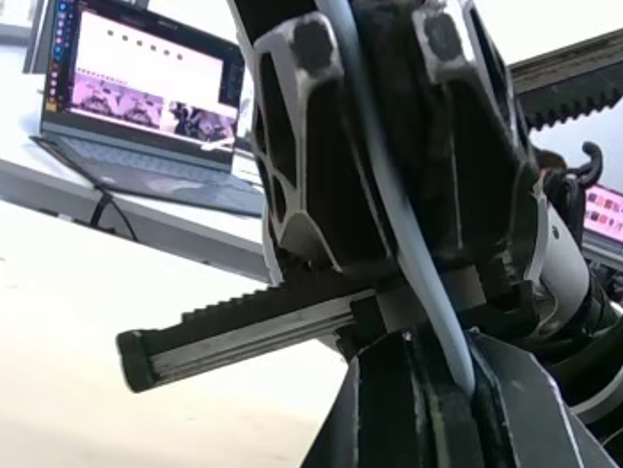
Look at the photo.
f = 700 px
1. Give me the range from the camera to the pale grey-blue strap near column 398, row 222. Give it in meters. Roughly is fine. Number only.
0.08
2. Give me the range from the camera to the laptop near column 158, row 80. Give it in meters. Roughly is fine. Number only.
1.16
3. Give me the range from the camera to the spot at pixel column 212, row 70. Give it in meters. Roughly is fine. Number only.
1.21
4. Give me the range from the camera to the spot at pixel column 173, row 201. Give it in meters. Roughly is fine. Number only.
0.96
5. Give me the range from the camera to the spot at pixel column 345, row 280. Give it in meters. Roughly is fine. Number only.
0.11
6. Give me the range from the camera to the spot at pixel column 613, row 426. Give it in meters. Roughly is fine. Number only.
0.27
